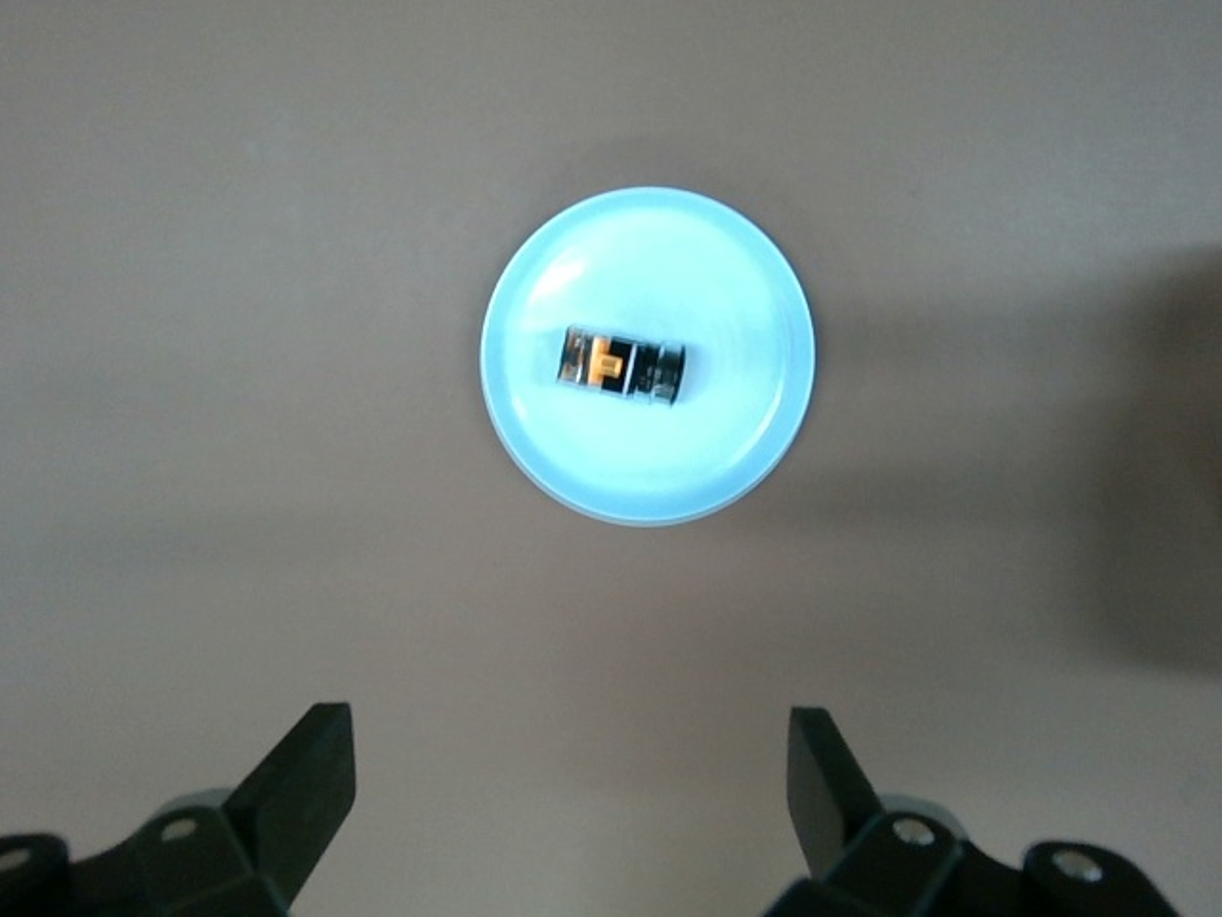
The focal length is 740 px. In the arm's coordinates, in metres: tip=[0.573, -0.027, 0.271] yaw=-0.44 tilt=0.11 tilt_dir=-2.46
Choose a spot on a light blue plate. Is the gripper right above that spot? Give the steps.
Light blue plate: pixel (638, 262)
Spot straight below the gripper: (623, 481)
Offset right in the picture ≈ 0.011 m
Offset up in the picture ≈ 0.125 m
Picture right, in the arm's axes = (cos(yaw), sin(yaw)) = (cos(-0.44), sin(-0.44)) = (0.905, -0.426)
Picture up, in the arm's axes = (-sin(yaw), cos(yaw)) = (0.426, 0.905)
Move = offset right × picture right + offset up × picture up = 0.011 × (0.905, -0.426) + 0.125 × (0.426, 0.905) = (0.063, 0.108) m
New position = tip + move = (0.573, -0.027) + (0.063, 0.108) = (0.636, 0.081) m
Length of the move = √(0.063² + 0.108²) = 0.125 m
Lined up (within 0.02 m)? 0.125 ≥ 0.02, so no
